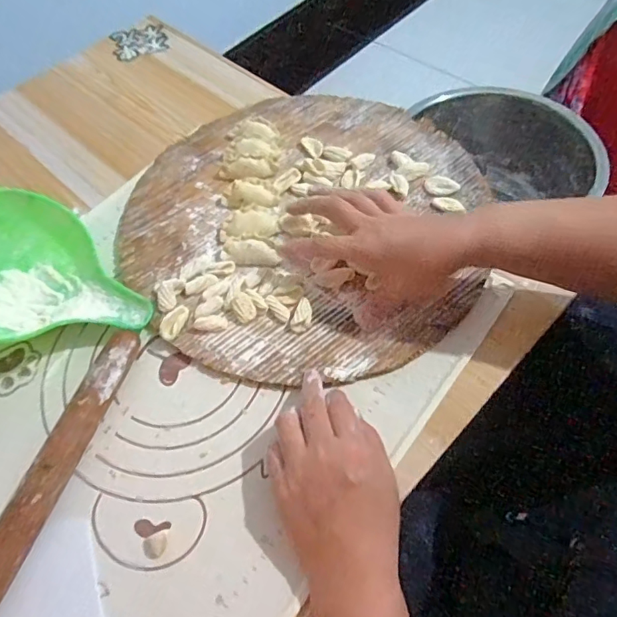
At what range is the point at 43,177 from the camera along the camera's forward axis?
1.904 feet

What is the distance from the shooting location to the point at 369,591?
0.308m

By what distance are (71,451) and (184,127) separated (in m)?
0.395

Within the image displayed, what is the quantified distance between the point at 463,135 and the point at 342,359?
1.797 feet

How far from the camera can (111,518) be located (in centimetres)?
37.3

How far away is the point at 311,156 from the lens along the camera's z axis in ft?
1.779

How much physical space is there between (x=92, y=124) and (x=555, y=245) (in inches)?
21.31

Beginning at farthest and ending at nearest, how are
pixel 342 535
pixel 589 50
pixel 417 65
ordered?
pixel 417 65 → pixel 589 50 → pixel 342 535

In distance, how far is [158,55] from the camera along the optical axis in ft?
2.247

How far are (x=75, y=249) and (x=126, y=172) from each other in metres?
0.145

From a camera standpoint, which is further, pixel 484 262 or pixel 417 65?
pixel 417 65

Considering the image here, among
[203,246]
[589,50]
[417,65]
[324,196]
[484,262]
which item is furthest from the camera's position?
[417,65]

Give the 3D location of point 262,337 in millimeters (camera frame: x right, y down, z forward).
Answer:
(-39, 25, 434)

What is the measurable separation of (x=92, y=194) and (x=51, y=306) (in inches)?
6.00

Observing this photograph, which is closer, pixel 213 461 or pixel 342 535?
pixel 342 535

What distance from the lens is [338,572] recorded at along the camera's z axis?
318 millimetres

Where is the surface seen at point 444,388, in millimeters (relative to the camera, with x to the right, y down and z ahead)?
(111, 66, 414)

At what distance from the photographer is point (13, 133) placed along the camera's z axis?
2.027ft

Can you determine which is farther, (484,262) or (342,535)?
(484,262)

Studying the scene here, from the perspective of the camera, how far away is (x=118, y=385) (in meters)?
0.415

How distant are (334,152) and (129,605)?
1.445 feet

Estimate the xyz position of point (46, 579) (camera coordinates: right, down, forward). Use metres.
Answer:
(-0.185, 0.191, 0.357)

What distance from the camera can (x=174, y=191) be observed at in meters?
0.533
